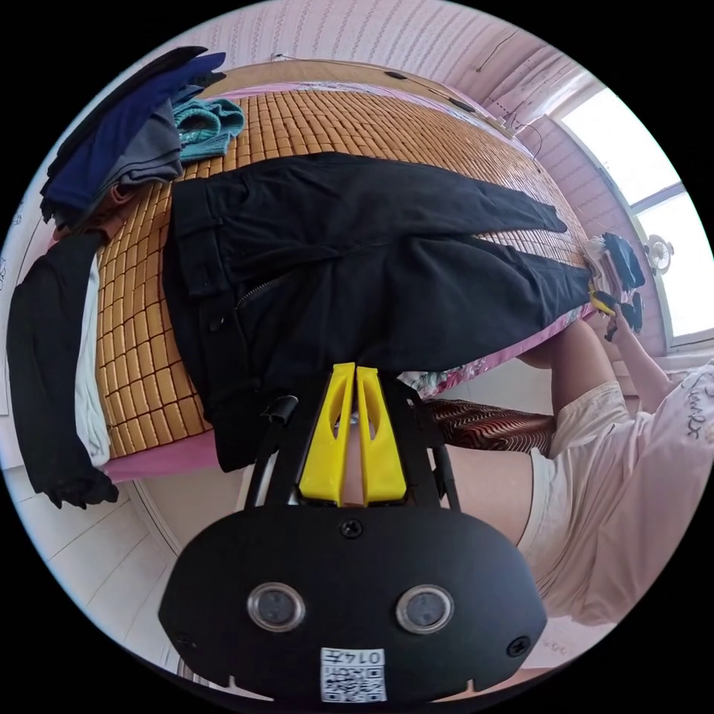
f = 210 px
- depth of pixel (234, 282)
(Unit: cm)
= 17.5
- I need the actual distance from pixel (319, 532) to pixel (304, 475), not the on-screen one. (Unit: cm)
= 2.3
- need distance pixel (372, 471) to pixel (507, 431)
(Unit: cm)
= 38.6
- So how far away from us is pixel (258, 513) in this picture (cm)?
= 4.7
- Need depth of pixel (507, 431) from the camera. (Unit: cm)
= 32.4
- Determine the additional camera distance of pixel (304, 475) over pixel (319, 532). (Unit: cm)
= 2.0
